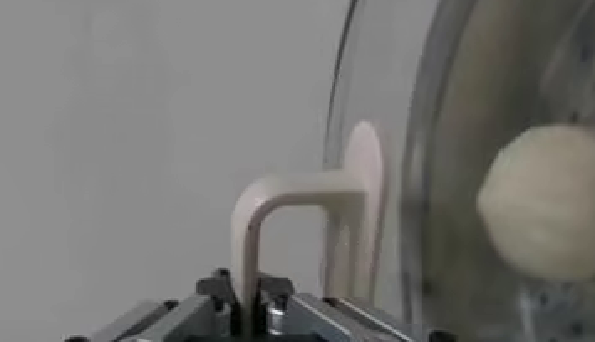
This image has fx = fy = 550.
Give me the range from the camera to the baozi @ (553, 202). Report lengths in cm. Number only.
27.3
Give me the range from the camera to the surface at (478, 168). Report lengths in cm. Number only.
33.3
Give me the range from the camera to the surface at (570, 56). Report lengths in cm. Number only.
29.7
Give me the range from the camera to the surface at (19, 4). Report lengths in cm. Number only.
44.8
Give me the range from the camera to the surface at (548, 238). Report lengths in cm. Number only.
27.7
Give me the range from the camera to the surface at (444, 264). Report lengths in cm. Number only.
33.9
